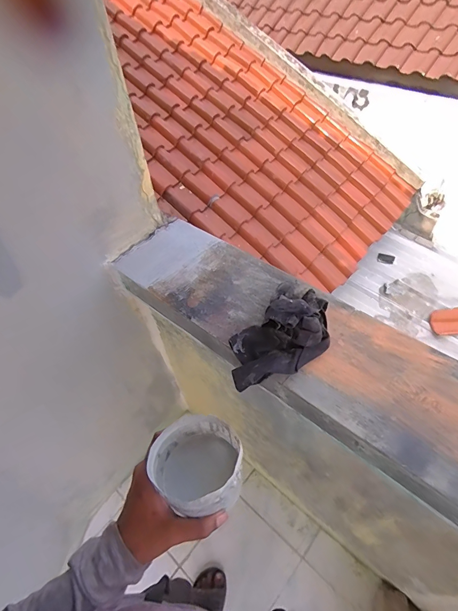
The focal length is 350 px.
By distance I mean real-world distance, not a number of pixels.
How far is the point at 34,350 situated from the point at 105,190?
53.1 centimetres

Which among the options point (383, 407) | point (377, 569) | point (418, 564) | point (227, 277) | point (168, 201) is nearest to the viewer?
point (383, 407)

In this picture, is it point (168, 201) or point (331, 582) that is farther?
point (168, 201)

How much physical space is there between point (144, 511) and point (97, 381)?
839 mm

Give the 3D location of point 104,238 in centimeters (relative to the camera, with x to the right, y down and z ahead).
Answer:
(-28.1, -15.1, 77.9)

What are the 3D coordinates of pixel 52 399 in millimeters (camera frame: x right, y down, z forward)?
(-554, 295, 1082)

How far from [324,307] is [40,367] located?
0.823 m

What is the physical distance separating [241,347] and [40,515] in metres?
1.007

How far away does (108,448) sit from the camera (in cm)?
121.2

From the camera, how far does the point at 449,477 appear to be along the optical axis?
48.8cm

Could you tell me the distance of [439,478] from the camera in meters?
0.491

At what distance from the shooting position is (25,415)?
3.468 feet

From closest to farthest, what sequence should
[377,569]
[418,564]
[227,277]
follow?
[227,277]
[418,564]
[377,569]

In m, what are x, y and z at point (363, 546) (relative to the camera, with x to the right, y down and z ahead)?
(0.413, 0.739, 1.062)

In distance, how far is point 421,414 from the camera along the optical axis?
21.42 inches

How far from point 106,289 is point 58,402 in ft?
1.486

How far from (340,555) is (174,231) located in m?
1.202

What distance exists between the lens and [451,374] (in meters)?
0.588

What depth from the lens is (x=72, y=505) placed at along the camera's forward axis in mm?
1164

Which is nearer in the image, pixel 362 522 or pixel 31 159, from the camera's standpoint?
pixel 31 159

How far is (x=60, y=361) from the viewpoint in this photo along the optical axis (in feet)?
3.375

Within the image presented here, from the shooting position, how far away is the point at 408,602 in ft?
3.565

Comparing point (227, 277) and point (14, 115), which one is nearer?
point (14, 115)
